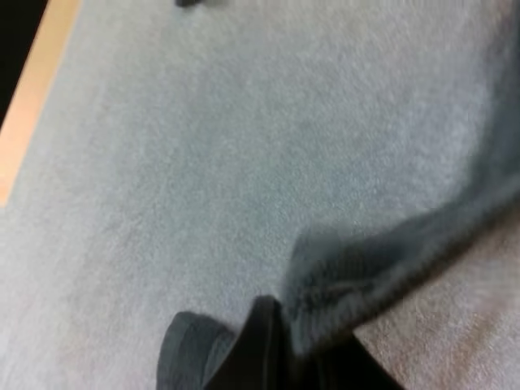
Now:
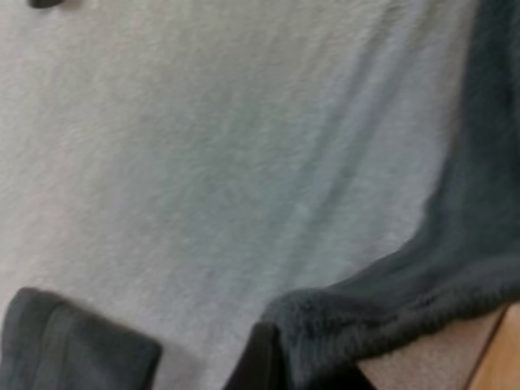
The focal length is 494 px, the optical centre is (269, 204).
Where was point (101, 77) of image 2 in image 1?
[254, 80]
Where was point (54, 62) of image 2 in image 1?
[201, 67]
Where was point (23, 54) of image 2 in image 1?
[166, 59]
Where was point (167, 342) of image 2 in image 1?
out of view
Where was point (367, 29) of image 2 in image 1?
out of view
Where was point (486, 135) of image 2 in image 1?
out of view
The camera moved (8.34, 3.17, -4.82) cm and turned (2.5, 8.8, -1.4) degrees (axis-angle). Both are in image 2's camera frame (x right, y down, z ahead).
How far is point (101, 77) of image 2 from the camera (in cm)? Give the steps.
Match in image 1: (254, 80)
Lens distortion: small
Corrected for the turn = (254, 80) rotated by (-2.5, -8.8, 1.4) degrees = (180, 100)
Shift in x = 180 - 101 = 79 px
Pixels from centre = 180 - 269 = -89 px
Depth = (focal length * move right - pixels from centre * move ahead) / shift = (494 * 8.34 - (-89) * (-4.82)) / 79 = (4119.96 - 428.98) / 79 = 3690.98 / 79 = 46.7 cm
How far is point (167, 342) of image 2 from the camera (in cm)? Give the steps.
Match in image 1: out of view, so can't triangulate
Depth: about 43.2 cm
